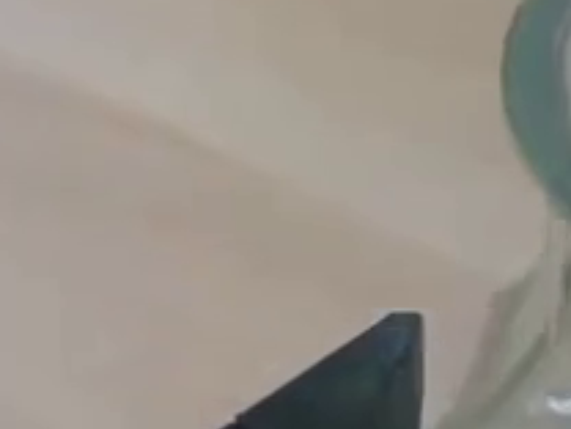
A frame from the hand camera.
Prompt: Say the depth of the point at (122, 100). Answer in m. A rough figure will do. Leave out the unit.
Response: 0.24

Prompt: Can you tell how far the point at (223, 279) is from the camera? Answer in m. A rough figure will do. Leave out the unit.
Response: 0.21

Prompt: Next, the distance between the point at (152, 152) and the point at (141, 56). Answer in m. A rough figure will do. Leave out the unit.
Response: 0.03

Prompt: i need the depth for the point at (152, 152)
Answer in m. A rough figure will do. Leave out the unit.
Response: 0.23

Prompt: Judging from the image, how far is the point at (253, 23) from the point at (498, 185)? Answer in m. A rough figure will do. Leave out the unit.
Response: 0.08

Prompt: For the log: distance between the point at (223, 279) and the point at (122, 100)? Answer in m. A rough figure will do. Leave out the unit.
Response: 0.06

